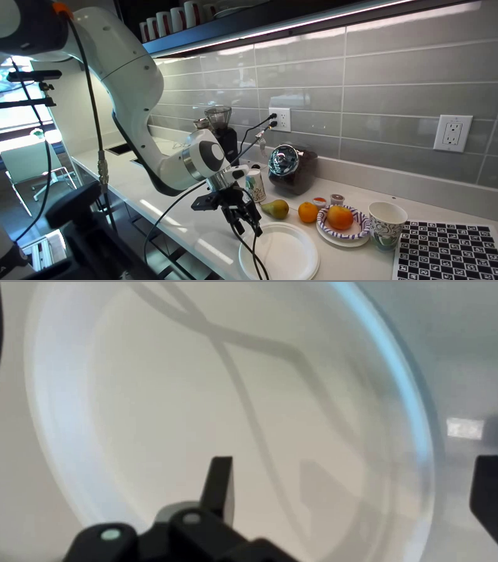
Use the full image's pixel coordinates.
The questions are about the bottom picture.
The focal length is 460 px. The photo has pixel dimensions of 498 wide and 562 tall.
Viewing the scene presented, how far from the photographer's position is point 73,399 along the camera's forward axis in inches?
10.44

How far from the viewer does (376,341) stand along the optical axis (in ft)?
0.524

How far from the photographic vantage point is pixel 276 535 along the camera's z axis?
23.6 cm

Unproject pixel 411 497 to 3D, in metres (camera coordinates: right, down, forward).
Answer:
(0.062, 0.029, 0.173)

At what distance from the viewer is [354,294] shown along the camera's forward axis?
16.0cm

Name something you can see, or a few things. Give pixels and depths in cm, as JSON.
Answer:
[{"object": "plate", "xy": [159, 398], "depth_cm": 24.0}]

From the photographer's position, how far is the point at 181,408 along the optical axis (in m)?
0.235

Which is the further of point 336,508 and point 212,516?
point 336,508

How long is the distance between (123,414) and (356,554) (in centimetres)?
14.4

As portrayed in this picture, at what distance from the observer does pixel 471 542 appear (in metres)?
0.186

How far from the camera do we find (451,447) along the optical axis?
0.175 m

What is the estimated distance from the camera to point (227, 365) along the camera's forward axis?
0.211 metres

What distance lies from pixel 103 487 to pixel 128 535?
18.4 centimetres

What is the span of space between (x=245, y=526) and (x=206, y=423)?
2.35 inches

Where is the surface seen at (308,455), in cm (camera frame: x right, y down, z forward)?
(2.7, 1.5, 20.7)

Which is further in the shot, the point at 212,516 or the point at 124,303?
the point at 124,303

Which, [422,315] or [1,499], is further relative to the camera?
[1,499]

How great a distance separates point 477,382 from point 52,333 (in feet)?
0.665
